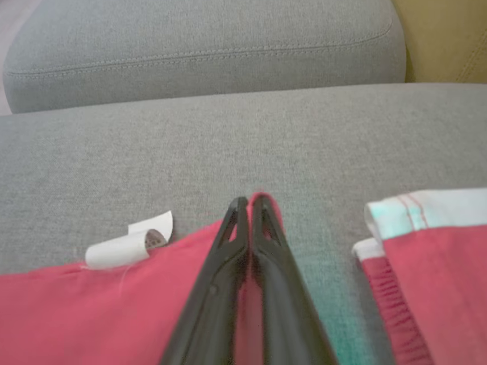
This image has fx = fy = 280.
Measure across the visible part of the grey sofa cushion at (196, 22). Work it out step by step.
True span ≈ 48.8 cm
Endpoints: (17, 37), (392, 7)
Span in pixels = sqrt((392 - 17)^2 + (37 - 7)^2) = 376 px
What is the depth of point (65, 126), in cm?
22.2
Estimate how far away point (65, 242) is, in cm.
14.9
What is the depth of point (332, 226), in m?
0.145
